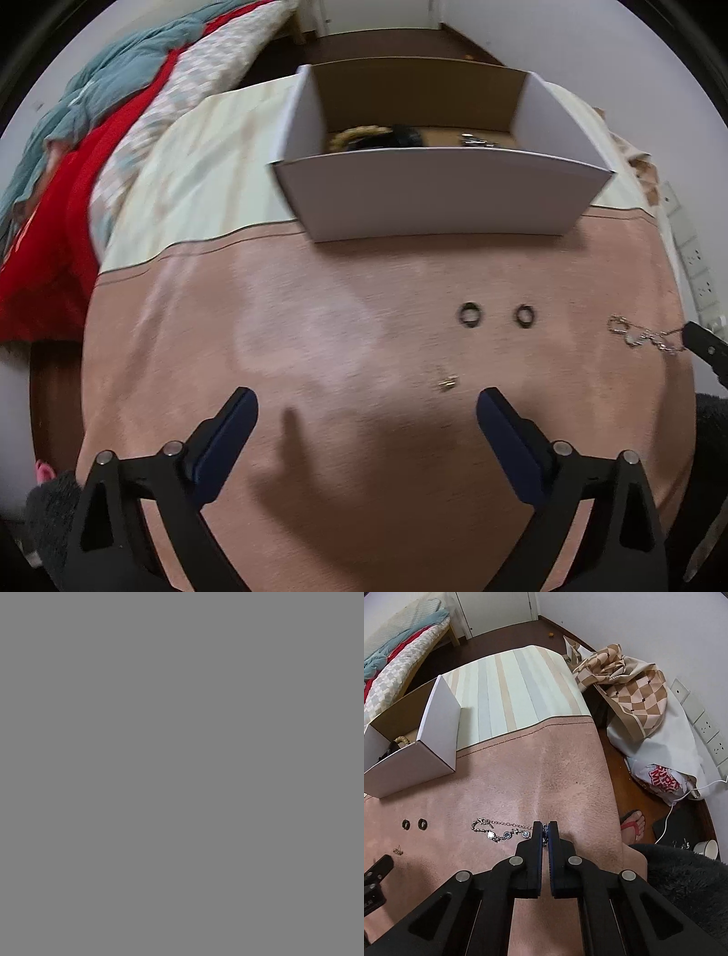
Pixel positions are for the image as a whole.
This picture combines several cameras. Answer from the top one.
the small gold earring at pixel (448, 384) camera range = 13.9 cm
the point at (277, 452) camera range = 13.3 cm
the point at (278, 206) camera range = 18.4 cm
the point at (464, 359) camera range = 14.2 cm
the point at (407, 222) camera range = 15.4 cm
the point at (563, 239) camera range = 16.0 cm
